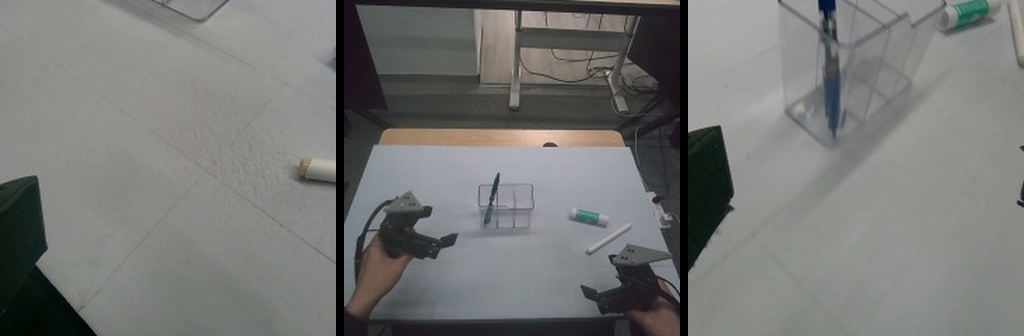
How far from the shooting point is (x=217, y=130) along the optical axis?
208 millimetres

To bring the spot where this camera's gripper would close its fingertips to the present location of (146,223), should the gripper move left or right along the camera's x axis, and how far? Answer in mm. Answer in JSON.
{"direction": "left", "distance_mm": 21}

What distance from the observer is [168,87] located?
0.23 meters

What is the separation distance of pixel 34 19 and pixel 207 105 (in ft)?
0.61

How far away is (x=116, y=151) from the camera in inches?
8.07

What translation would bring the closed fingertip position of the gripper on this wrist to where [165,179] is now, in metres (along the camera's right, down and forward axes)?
(-0.009, 0.001, 0.081)

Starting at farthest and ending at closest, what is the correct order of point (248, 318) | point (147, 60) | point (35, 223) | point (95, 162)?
point (147, 60), point (95, 162), point (248, 318), point (35, 223)

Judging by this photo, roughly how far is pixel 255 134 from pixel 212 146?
0.03 metres

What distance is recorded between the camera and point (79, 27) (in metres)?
0.27

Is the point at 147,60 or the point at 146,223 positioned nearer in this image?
the point at 146,223

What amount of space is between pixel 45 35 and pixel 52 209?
0.16 metres

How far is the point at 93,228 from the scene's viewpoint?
182 millimetres

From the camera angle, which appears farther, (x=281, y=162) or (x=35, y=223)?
(x=281, y=162)

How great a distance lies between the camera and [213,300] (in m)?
0.16

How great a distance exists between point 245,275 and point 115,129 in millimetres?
126

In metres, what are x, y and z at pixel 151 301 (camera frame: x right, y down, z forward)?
(-0.009, 0.071, 0.161)

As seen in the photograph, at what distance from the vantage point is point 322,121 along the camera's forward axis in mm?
206

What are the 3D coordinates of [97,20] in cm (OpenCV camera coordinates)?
(-6.3, -13.2, 26.9)

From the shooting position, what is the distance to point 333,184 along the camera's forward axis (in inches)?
7.29

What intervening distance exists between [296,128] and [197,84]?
0.08 meters

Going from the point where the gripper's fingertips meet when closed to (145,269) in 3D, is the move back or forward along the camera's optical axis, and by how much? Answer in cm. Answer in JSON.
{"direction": "forward", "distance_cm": 5.7}

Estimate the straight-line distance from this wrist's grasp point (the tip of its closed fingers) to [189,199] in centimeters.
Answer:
7.5

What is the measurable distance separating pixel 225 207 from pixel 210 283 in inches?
1.74

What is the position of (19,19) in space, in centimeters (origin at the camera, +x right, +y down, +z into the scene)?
(-13.8, -13.8, 27.7)

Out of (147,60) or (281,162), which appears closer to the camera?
(281,162)

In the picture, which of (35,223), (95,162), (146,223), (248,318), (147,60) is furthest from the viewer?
(147,60)

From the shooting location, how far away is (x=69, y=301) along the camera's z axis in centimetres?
16.4
